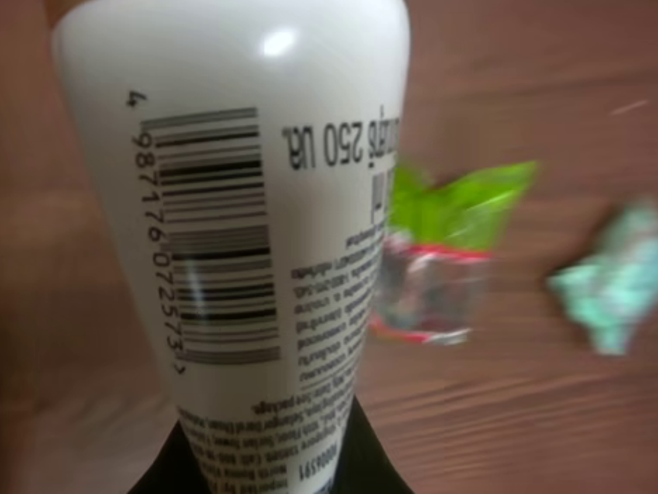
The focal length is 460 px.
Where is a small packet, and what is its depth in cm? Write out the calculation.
Pixel: (447, 220)
Edges: (436, 342), (464, 177)
Span in the image = sqrt((464 - 436)**2 + (342 - 177)**2) = 167 px
Physical span ~ 13.2 cm
Distance from the camera = focal length * physical span / span in the image = 460 * 13.2 / 167 = 36.4 cm
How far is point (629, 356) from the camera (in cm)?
42.6
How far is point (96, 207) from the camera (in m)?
0.36
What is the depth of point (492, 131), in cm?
40.0
